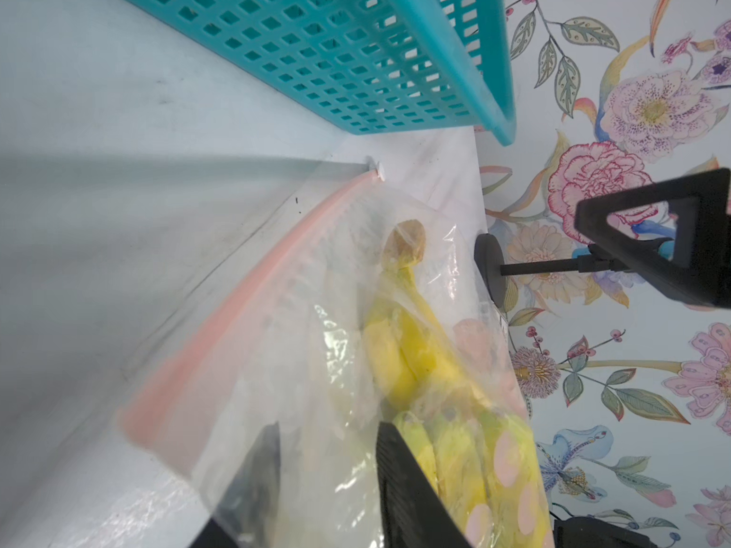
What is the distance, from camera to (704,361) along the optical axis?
52.6 cm

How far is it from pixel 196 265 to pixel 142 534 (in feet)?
0.31

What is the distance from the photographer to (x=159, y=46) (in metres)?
0.12

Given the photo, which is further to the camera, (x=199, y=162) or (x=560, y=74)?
(x=560, y=74)

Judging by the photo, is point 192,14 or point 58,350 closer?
point 58,350

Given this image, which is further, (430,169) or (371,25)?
(430,169)

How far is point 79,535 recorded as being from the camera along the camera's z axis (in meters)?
0.09

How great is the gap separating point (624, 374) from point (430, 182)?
47.5 cm

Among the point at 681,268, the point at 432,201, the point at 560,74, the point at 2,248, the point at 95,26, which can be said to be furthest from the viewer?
the point at 560,74

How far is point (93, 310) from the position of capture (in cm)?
9.9

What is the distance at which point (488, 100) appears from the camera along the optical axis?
15.5cm

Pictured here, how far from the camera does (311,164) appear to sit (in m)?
0.20

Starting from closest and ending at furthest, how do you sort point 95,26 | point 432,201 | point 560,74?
1. point 95,26
2. point 432,201
3. point 560,74

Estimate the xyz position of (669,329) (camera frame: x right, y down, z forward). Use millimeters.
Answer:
(454, 77, 539)

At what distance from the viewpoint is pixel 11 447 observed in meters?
0.08

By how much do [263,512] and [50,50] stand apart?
147 millimetres

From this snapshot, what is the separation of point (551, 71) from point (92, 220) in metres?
0.68

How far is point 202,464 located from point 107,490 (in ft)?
0.11

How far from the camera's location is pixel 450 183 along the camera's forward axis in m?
0.43

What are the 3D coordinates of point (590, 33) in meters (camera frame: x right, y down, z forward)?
(0.346, -0.352, 0.527)

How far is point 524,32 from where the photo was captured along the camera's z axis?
569 mm

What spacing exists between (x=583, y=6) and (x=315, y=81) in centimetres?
59.6

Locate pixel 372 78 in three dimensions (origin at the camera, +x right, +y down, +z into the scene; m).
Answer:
(0.003, -0.087, 0.149)
